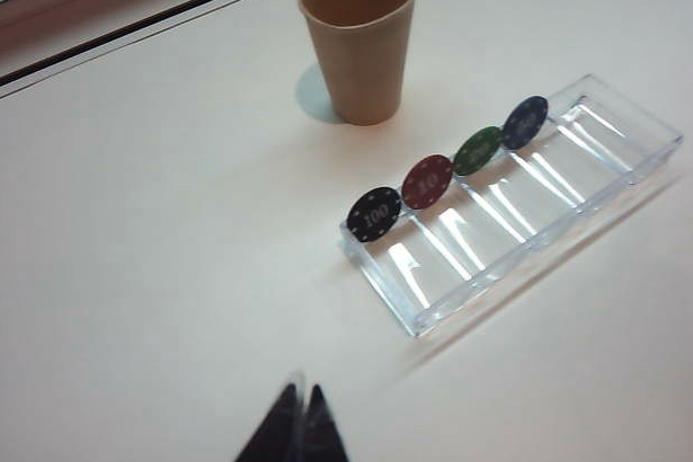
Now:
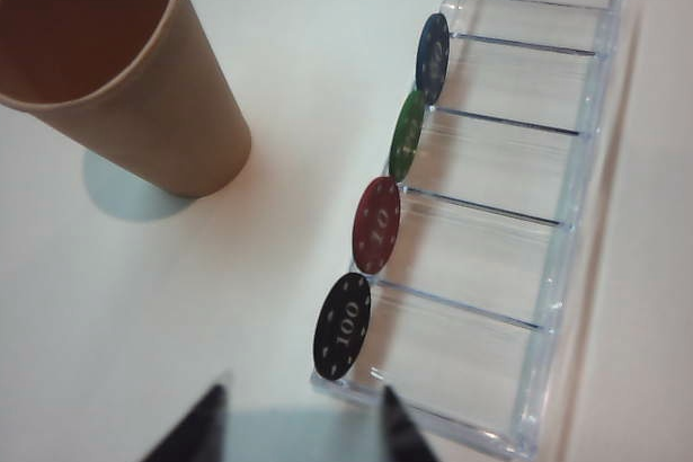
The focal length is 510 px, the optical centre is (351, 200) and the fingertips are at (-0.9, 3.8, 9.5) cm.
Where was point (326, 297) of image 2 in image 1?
[374, 188]
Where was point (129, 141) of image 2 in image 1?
[337, 61]
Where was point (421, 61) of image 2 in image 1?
[514, 116]
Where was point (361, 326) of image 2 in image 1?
[382, 226]
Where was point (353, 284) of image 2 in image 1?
[392, 197]
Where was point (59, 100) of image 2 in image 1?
[322, 20]
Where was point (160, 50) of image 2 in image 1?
[383, 26]
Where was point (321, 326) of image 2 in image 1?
[362, 199]
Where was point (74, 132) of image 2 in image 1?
[317, 41]
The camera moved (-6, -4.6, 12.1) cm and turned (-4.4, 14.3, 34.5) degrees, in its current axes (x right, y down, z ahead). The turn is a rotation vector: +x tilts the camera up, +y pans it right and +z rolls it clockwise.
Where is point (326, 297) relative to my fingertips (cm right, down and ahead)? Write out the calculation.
In image 1: (374, 188)
Lens distortion: small
With the camera's turn undone = (374, 188) rotated by (4.4, -14.3, -34.5) degrees = (230, 177)
Disparity in y = 177 - 297 = -120 px
Pixels from centre = 177 - 200 = -23 px
Depth = (focal length · move down - pixels from centre · move ahead) / disparity = (510 · (-4.6) - (-23) · 12.1) / (-120) = (-2346 - (-278.3)) / (-120) = -2067.7 / (-120) = 17.2 cm
Right of the camera = (x - centre x) · depth / focal length = (326 - 351) · 17.2 / 510 = -0.8 cm
Down from the camera = (y - centre y) · depth / focal length = (297 - 200) · 17.2 / 510 = 3.3 cm
Offset = (right, down, depth) - fingertips = (-0.8, 3.3, 17.2) - (-0.9, 3.8, 9.5) = (0.1, -0.5, 7.7) cm
If I closed now, would that point be between the fingertips? no
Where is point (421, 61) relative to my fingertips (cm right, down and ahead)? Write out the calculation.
In image 1: (514, 116)
Lens distortion: small
With the camera's turn undone = (514, 116) rotated by (4.4, -14.3, -34.5) degrees = (305, 40)
Disparity in x = 305 - 421 = -116 px
Pixels from centre = 305 - 351 = -46 px
Depth = (focal length · move right - pixels from centre · move ahead) / disparity = (510 · (-6) - (-46) · 12.1) / (-116) = (-3060 - (-556.6)) / (-116) = -2503.4 / (-116) = 21.6 cm
Right of the camera = (x - centre x) · depth / focal length = (421 - 351) · 21.6 / 510 = 3.0 cm
Down from the camera = (y - centre y) · depth / focal length = (61 - 200) · 21.6 / 510 = -5.9 cm
Offset = (right, down, depth) - fingertips = (3.0, -5.9, 21.6) - (-0.9, 3.8, 9.5) = (3.9, -9.7, 12.1) cm
If I closed now, would that point be between the fingertips? no
